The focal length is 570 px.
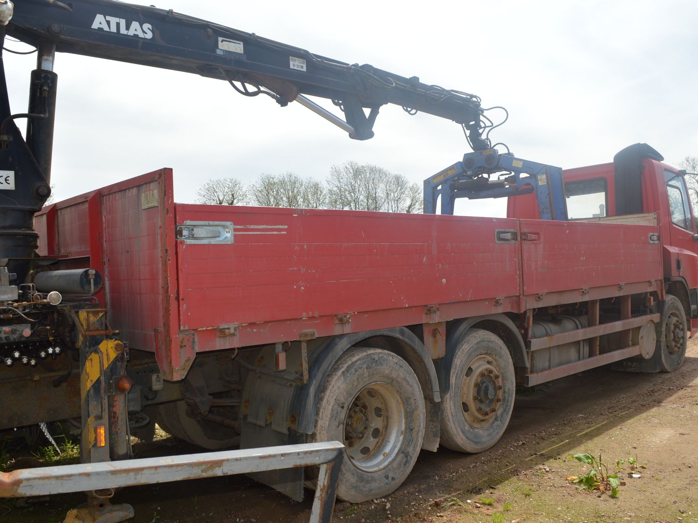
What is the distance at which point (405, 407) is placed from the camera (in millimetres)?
4362

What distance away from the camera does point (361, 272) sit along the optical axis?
13.3ft

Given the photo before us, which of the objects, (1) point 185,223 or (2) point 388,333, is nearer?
(1) point 185,223

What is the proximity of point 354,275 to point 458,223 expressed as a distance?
4.36ft

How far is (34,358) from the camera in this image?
3470mm

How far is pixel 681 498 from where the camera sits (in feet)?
13.8

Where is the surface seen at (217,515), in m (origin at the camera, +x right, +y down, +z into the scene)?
(-0.92, 1.79, 3.97)

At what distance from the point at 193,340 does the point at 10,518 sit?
2.12 meters

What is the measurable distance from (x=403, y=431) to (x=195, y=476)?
235 centimetres

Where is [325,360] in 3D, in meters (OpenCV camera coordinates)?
(-0.16, 0.67, 3.85)

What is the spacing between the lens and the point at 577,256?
6418 millimetres

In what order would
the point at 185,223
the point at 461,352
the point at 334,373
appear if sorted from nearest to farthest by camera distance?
the point at 185,223 < the point at 334,373 < the point at 461,352

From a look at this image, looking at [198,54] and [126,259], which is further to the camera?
[198,54]

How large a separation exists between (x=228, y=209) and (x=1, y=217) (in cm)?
192

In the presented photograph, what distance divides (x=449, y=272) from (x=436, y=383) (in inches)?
36.3

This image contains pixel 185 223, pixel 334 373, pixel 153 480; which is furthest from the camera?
pixel 334 373

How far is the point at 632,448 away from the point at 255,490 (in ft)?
11.3

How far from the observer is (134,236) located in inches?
140

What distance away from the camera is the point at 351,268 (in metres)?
3.99

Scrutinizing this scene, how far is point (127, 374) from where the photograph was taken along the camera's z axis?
12.2ft

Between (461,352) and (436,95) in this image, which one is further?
(436,95)

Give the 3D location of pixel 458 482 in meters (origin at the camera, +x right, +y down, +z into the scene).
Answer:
(0.86, 1.75, 4.52)

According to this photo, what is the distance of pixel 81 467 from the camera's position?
2.17 metres
